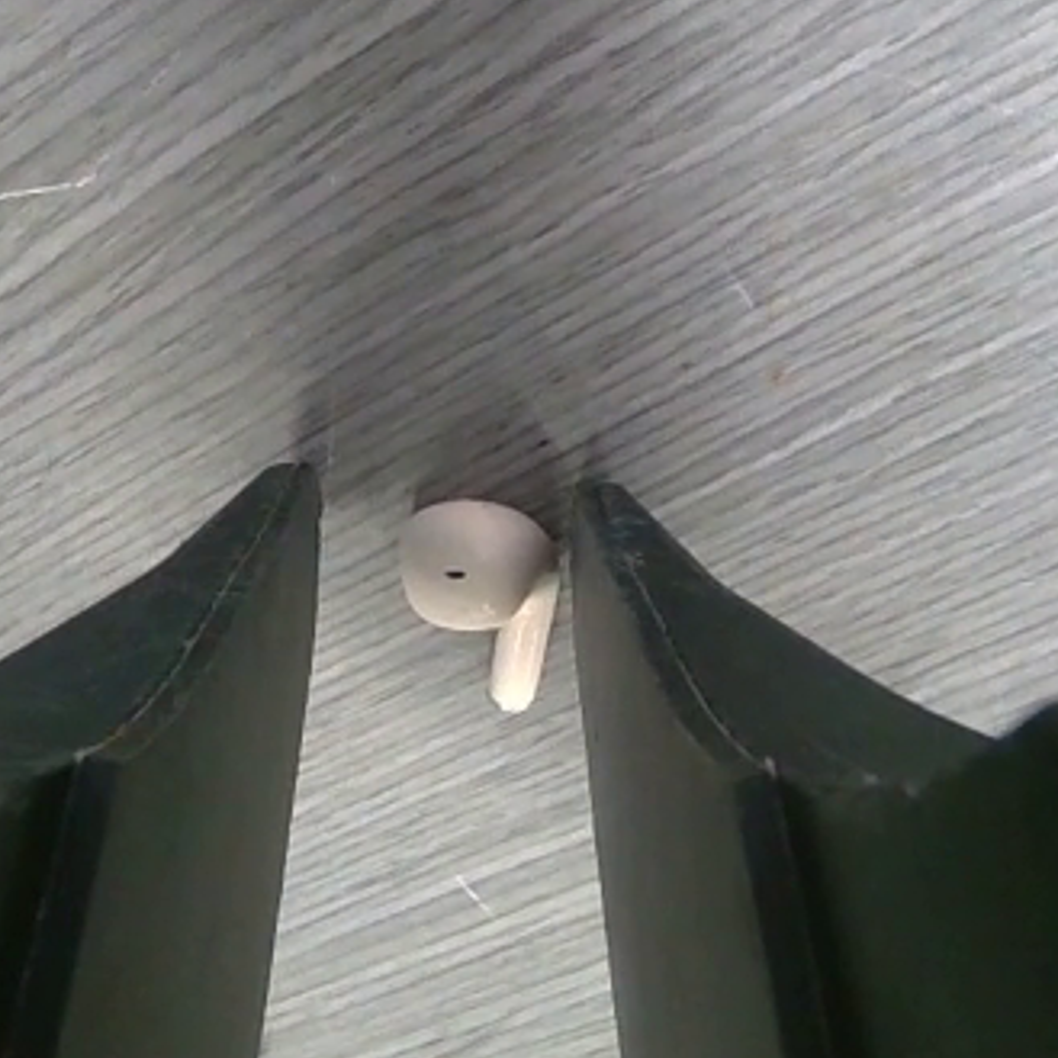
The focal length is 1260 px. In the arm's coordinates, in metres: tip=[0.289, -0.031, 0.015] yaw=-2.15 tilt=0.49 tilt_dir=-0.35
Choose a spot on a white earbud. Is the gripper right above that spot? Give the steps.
White earbud: pixel (474, 557)
Spot straight below the gripper: (437, 517)
Error right in the image ≈ 0.005 m
Error up in the image ≈ -0.004 m
Image right, in the arm's axes = (cos(yaw), sin(yaw)) = (cos(-2.15), sin(-2.15)) = (-0.547, -0.837)
Image up, in the arm's axes = (-sin(yaw), cos(yaw)) = (0.837, -0.547)
Move = error right × image right + error up × image up = 0.005 × (-0.547, -0.837) + (-0.004) × (0.837, -0.547) = (-0.006, -0.002) m
Target = tip + move = (0.289, -0.031) + (-0.006, -0.002) = (0.283, -0.033) m
Distance to move = √((-0.006)² + (-0.002)²) = 0.006 m
Lined up (within 0.02 m)? 0.006 < 0.02, so yes
